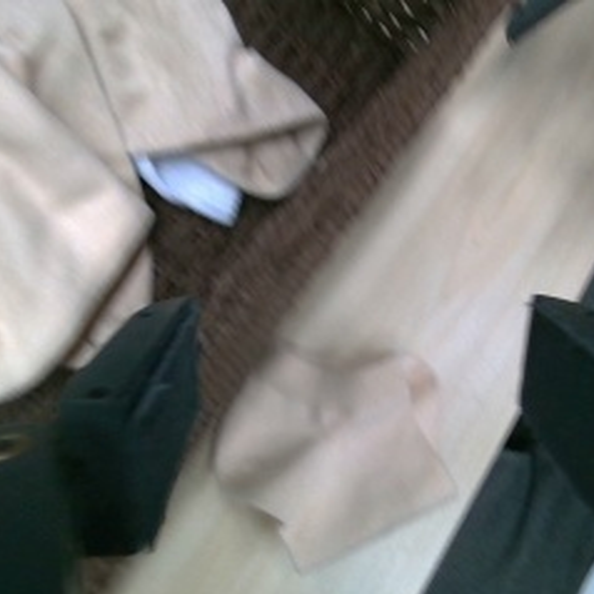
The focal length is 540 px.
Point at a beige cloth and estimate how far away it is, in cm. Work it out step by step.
Position in the image: (325, 455)
Opposite edges: (229, 495), (435, 387)
Size in the image = sqrt((435 - 229)^2 + (495 - 387)^2) = 233 px
True size: about 11.5 cm
Depth = focal length * true size / size in the image = 540 * 11.5 / 233 = 26.7 cm
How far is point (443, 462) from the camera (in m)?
0.273
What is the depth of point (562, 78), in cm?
33.3
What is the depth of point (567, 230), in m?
0.320
